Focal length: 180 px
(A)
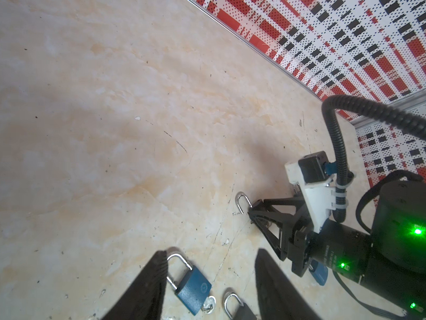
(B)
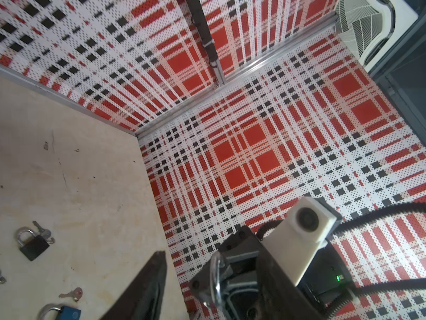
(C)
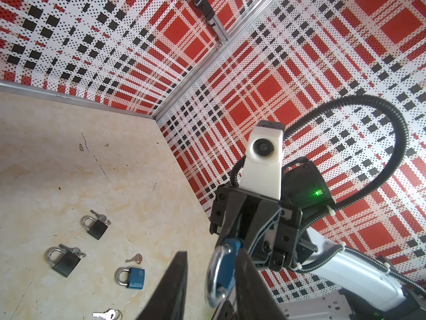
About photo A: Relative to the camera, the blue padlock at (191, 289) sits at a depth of 0.222 m.
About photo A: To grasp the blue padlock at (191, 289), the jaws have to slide left.
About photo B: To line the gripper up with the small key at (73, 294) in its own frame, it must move 0.286 m down.
